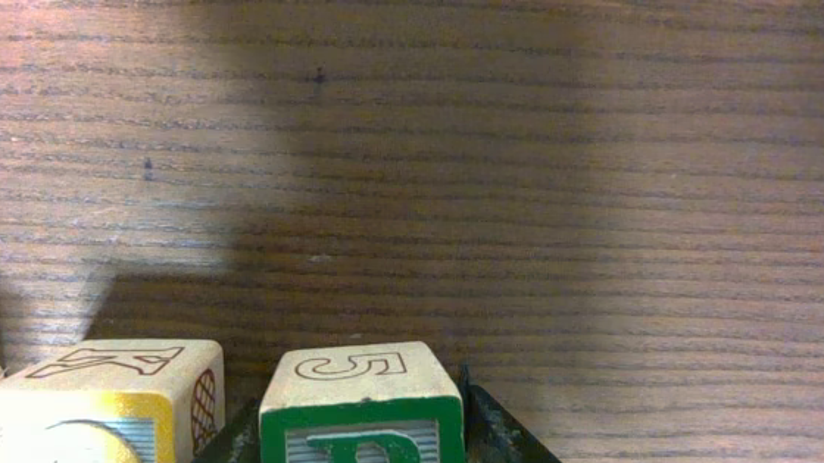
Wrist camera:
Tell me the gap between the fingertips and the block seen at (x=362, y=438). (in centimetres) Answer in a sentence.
The block seen at (x=362, y=438) is 2.6 cm away.

